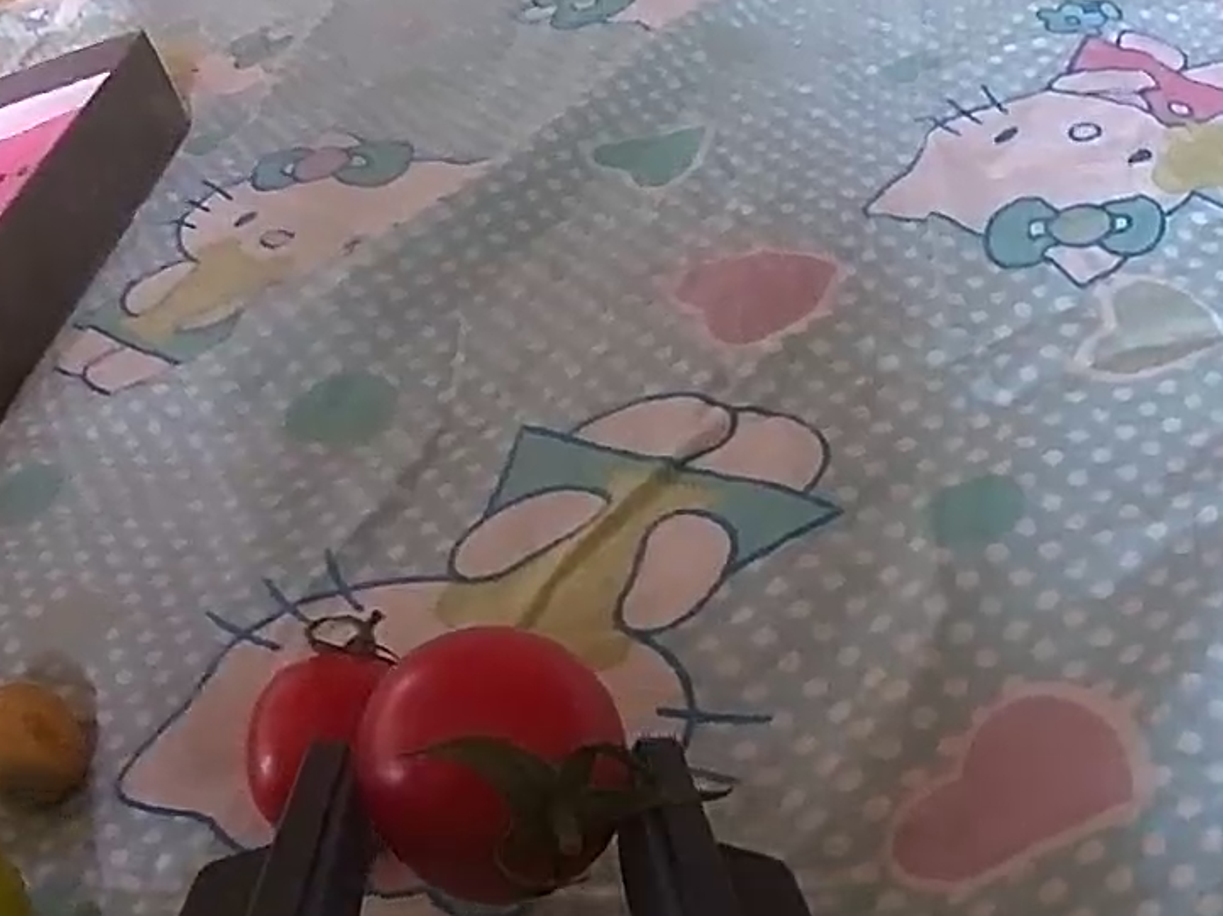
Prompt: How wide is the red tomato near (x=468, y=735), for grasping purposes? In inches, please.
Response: 1.1 in.

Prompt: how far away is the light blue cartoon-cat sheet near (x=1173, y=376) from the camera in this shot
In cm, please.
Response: 15.9 cm.

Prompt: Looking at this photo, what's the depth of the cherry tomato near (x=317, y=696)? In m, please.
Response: 0.154 m.

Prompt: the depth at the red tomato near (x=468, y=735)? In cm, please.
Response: 10.4 cm.

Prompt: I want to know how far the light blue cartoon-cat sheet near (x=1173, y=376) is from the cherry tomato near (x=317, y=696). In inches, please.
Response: 6.2 in.

